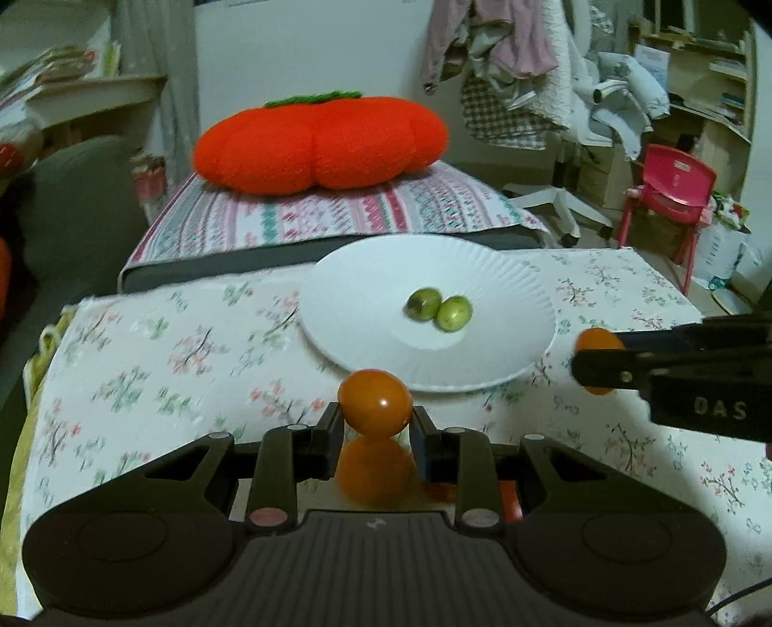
The small orange at pixel 376,403 is the target; the vertical direction the white ribbed plate at pixel 355,294 needs to travel in the image is down.
Pushing the white ribbed plate at pixel 355,294 to the orange fruit at pixel 374,473 moves it, in depth from the camera, closer
Pushing the small orange at pixel 376,403 to the white ribbed plate at pixel 355,294 moves it, in depth from the camera, farther
the depth move for the big orange pumpkin cushion at pixel 352,142 to reach the small orange at pixel 376,403, relative to the camera, is closer
